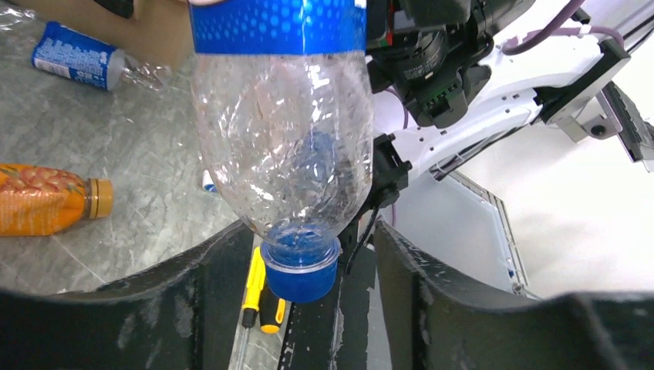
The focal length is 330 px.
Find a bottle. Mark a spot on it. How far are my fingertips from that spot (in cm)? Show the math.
Where the fingertips would meet: pixel (312, 226), depth ~ 14.9 cm
Bottle: pixel (48, 198), depth ~ 28.3 cm
Ahead = object depth - fingertip depth = 28.3 - 14.9 = 13.4 cm
Right of the fingertips ~ -23.2 cm
Down from the fingertips ~ -0.8 cm
Total distance = sqrt(ahead**2 + right**2 + down**2) = sqrt(13.4**2 + (-23.2)**2 + (-0.8)**2) = 26.8 cm
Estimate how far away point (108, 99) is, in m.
0.430
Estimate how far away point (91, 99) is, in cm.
41.8
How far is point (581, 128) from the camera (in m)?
0.670
